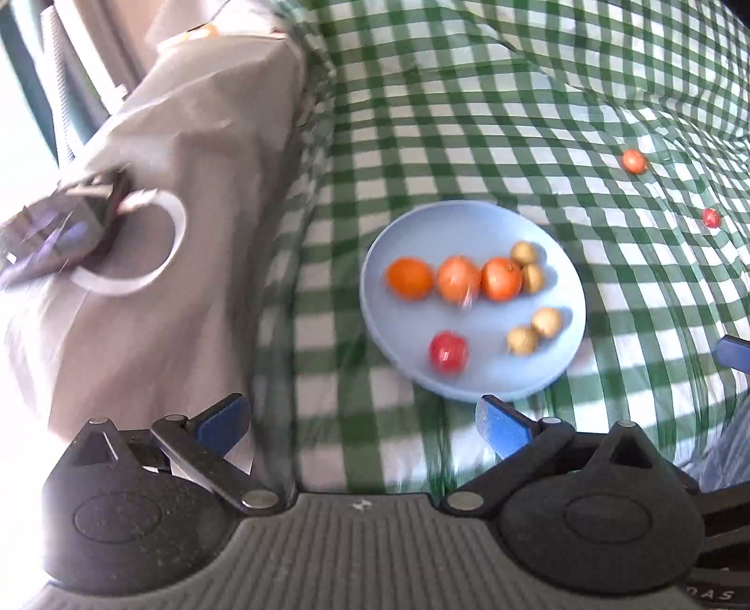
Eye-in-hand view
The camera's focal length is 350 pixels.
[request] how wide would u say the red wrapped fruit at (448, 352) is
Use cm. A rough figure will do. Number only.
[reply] 3
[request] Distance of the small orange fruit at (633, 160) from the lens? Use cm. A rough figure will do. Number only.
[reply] 36
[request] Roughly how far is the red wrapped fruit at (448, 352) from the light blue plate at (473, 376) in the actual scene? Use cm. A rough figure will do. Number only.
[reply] 3
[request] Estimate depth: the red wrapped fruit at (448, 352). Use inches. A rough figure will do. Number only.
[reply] 10
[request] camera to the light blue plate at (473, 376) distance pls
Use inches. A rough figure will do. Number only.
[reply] 10
